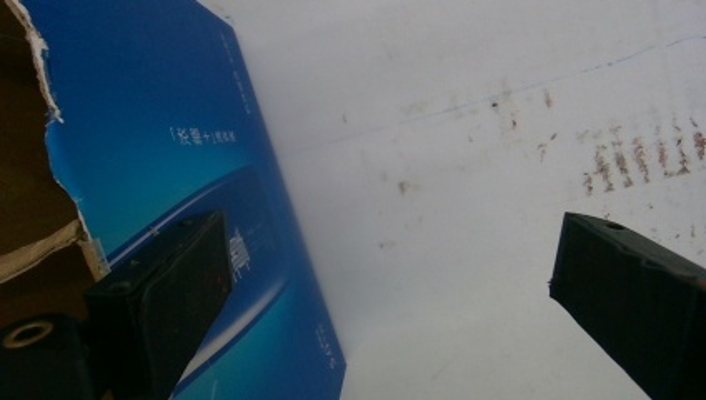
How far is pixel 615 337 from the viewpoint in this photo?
2.97 inches

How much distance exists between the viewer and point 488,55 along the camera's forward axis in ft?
0.720

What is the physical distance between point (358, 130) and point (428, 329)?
0.483ft

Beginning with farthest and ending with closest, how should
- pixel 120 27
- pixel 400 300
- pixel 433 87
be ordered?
pixel 400 300 → pixel 433 87 → pixel 120 27

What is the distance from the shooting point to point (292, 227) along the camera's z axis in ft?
0.763

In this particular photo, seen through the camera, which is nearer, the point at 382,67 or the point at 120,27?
the point at 120,27

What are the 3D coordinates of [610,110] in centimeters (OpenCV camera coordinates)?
(15.7, -5.5, 21.9)

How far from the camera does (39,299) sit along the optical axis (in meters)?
0.162

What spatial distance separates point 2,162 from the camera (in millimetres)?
165

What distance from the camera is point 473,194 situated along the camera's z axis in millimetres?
236

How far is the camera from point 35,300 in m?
0.161

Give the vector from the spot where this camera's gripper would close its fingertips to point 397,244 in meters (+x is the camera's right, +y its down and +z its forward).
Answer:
(0.020, 0.022, 0.134)

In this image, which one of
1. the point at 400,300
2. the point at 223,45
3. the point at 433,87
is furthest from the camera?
the point at 400,300

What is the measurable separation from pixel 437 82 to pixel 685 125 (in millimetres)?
151

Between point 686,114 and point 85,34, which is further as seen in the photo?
point 686,114

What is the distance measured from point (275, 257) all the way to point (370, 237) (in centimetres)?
7.7

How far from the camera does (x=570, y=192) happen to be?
230 mm

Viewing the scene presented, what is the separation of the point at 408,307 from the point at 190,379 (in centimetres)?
17.5

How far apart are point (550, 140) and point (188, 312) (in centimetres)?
22.6

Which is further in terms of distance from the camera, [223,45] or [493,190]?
[493,190]

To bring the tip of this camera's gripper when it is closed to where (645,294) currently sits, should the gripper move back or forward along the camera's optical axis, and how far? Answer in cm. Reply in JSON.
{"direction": "back", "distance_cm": 4.7}

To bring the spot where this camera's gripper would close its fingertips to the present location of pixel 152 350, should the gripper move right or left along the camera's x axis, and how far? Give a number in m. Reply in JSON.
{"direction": "left", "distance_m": 0.044}

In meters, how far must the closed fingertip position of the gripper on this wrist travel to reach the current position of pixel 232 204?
0.079

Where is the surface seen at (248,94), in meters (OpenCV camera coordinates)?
(-0.065, -0.066, 0.223)

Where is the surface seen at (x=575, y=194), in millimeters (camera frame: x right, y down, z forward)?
(142, -4, 230)

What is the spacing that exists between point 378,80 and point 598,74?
0.433 ft

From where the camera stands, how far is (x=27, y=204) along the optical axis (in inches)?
6.74
